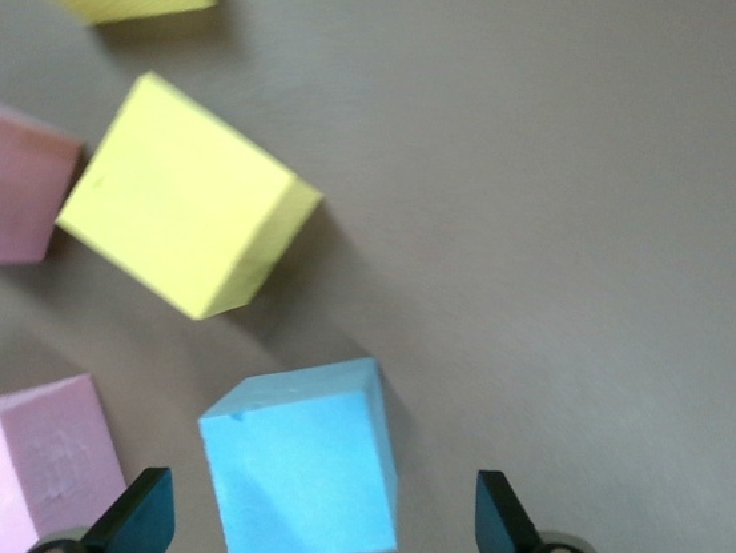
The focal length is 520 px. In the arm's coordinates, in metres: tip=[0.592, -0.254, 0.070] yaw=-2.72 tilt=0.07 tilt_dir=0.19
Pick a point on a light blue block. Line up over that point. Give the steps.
Light blue block: pixel (297, 445)
Going straight down, the gripper lands at: (329, 482)
Gap right in the picture ≈ -0.011 m
Gap up in the picture ≈ 0.013 m
Picture right, in the arm's axes = (cos(yaw), sin(yaw)) = (cos(-2.72), sin(-2.72)) = (-0.912, -0.409)
Picture up, in the arm's axes = (-sin(yaw), cos(yaw)) = (0.409, -0.912)
Move = gap right * picture right + gap up * picture up = -0.011 * (-0.912, -0.409) + 0.013 * (0.409, -0.912) = (0.015, -0.007) m
Goal = tip + move = (0.592, -0.254) + (0.015, -0.007) = (0.607, -0.261) m
Distance to move = sqrt(0.015^2 + (-0.007)^2) = 0.017 m
Lined up before moving (within 0.02 m)? 0.017 < 0.02, so yes
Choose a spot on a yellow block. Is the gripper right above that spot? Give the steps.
Yellow block: pixel (183, 201)
Going straight down, the gripper lands at: (329, 482)
Gap right in the picture ≈ -0.049 m
Gap up in the picture ≈ 0.096 m
Picture right, in the arm's axes = (cos(yaw), sin(yaw)) = (cos(-2.72), sin(-2.72)) = (-0.912, -0.409)
Picture up, in the arm's axes = (-sin(yaw), cos(yaw)) = (0.409, -0.912)
Move = gap right * picture right + gap up * picture up = -0.049 * (-0.912, -0.409) + 0.096 * (0.409, -0.912) = (0.084, -0.068) m
Goal = tip + move = (0.592, -0.254) + (0.084, -0.068) = (0.676, -0.322) m
Distance to move = sqrt(0.084^2 + (-0.068)^2) = 0.108 m
Lined up (within 0.02 m)? 0.108 >= 0.02, so no
